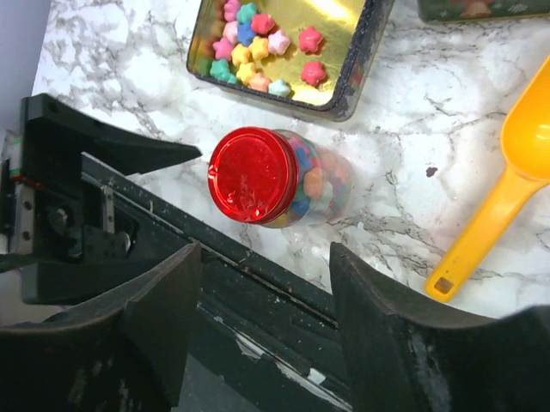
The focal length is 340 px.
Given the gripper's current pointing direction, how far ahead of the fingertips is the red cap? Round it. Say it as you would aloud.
Eight centimetres.
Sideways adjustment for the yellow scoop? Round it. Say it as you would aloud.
Right seventeen centimetres.
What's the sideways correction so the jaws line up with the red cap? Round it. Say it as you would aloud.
Left one centimetre.
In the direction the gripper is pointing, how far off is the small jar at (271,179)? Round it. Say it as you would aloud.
Seven centimetres.
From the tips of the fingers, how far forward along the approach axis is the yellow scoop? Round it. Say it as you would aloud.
Ten centimetres.
